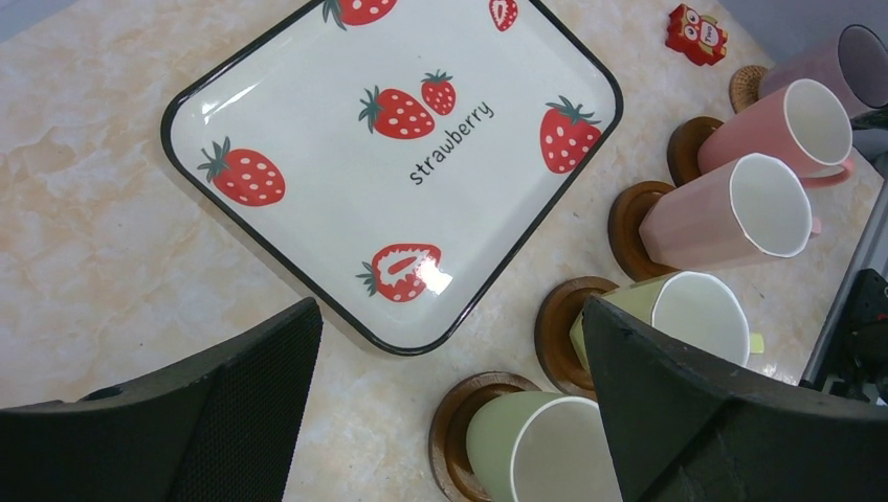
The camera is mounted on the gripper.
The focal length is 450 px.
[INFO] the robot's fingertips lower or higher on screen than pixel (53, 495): higher
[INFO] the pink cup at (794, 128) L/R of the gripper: right
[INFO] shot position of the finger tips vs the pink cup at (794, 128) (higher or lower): lower
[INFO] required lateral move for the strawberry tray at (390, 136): left
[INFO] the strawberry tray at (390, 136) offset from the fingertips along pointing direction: 24.0 cm
